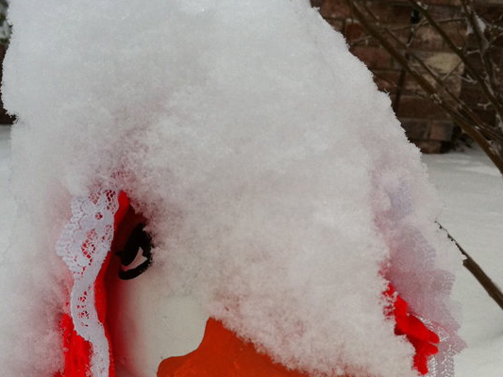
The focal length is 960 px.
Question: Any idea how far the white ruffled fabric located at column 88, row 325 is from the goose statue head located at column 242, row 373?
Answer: The distance is about 0.060m.

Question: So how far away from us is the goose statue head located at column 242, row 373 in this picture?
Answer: That's 0.350m.

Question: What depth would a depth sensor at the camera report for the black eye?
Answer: Around 0.377m.

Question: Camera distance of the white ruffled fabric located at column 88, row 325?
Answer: Maybe 0.357m.

